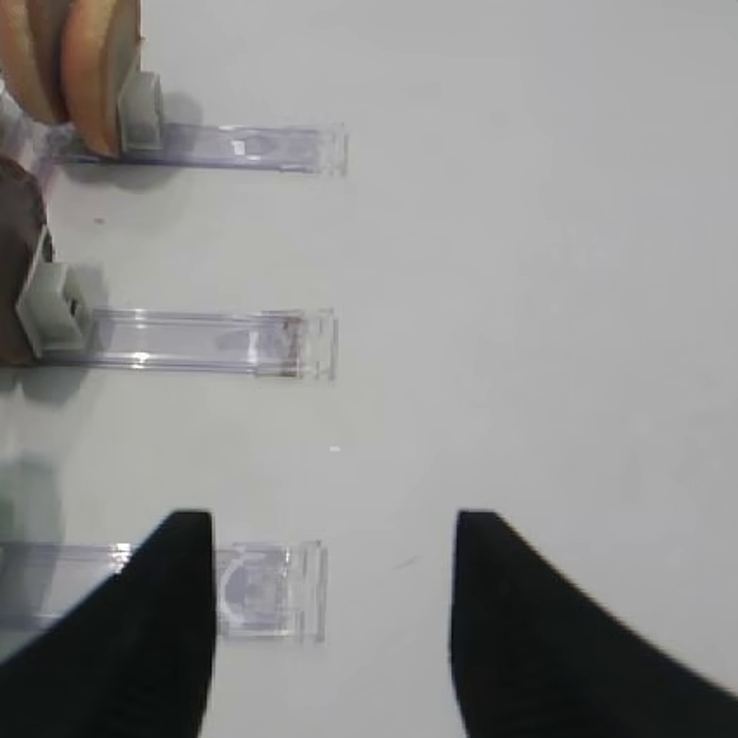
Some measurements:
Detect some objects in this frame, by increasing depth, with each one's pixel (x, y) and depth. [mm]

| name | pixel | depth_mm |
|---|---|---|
| clear plastic rail | [294, 344] | 410 |
| toy burger bun | [101, 39] | 416 |
| clear plastic rail | [268, 148] | 496 |

